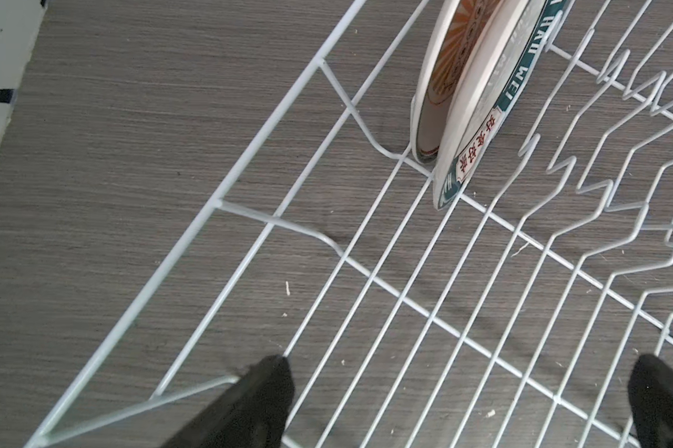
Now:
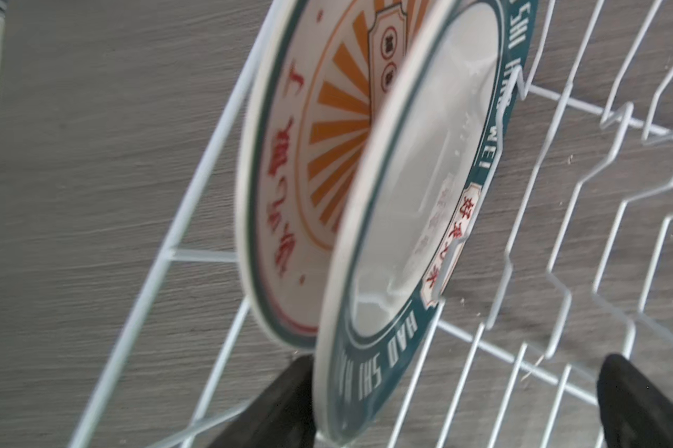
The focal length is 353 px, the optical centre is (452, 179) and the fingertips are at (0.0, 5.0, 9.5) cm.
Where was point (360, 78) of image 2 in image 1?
out of view
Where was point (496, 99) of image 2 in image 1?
[529, 45]
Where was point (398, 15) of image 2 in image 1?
out of view
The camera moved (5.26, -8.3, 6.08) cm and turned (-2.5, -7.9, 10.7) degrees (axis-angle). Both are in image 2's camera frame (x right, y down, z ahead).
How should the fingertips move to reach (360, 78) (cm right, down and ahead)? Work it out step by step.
Match in image 1: out of view, so can't triangulate
Depth ≈ 10.2 cm
Right of the camera ≈ -2.7 cm
Down from the camera ≈ -2.7 cm
From the fingertips = (right, down, depth) − fingertips = (-2.7, -2.7, 10.2) − (0.0, 5.0, 9.5) = (-2.7, -7.7, 0.7) cm
Would the fingertips close on that exact spot? no
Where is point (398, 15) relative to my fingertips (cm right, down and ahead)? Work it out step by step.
Match in image 1: out of view, so can't triangulate
Depth ≈ 11.1 cm
Right of the camera ≈ -1.7 cm
Down from the camera ≈ -4.8 cm
From the fingertips = (right, down, depth) − fingertips = (-1.7, -4.8, 11.1) − (0.0, 5.0, 9.5) = (-1.7, -9.8, 1.6) cm
Would the fingertips close on that exact spot? no
